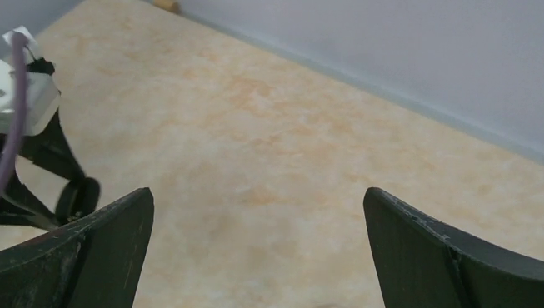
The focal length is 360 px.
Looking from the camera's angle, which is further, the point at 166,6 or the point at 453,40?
the point at 166,6

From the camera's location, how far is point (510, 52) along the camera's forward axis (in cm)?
45.2

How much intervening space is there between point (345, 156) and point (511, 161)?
23.9 cm

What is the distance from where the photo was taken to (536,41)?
0.426 metres

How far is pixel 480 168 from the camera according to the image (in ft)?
1.688

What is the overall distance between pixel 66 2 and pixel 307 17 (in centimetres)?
55.8

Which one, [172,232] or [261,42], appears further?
[261,42]

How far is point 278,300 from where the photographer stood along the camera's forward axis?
428 mm

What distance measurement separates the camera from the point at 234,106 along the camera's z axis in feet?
1.918

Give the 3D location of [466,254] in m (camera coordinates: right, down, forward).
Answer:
(0.044, 0.022, 0.081)

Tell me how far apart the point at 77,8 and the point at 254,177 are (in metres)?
0.553

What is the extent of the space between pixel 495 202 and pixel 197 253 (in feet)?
1.317

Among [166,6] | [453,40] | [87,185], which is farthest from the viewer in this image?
[166,6]

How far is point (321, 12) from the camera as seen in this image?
0.560m

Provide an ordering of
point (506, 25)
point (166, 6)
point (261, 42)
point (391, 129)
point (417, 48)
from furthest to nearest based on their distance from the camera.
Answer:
1. point (166, 6)
2. point (261, 42)
3. point (391, 129)
4. point (417, 48)
5. point (506, 25)

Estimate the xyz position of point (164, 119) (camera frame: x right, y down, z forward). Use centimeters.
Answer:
(-17.2, -5.5, 57.4)

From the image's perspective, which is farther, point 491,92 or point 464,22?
point 491,92

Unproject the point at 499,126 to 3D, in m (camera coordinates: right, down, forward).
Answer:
(0.342, -0.042, 0.541)

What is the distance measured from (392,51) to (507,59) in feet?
0.495

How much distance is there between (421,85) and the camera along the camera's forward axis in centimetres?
56.2

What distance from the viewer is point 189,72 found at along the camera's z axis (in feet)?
2.060

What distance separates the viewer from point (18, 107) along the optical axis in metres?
0.236

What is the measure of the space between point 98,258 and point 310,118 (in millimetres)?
490
